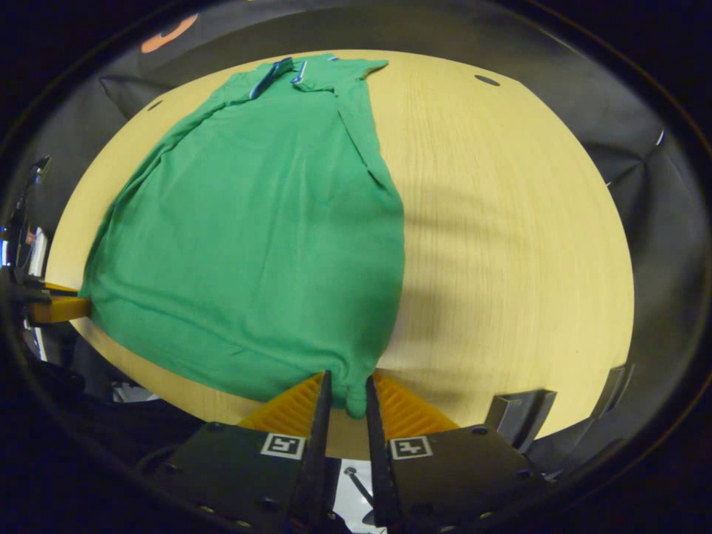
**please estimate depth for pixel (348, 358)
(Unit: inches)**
5.3 in

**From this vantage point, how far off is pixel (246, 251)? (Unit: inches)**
6.2 in

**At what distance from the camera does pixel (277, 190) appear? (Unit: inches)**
6.8 in

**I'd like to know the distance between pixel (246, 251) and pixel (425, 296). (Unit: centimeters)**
13.0 cm

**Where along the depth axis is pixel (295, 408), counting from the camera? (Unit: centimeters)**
9.2 cm

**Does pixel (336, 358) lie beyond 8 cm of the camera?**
Yes

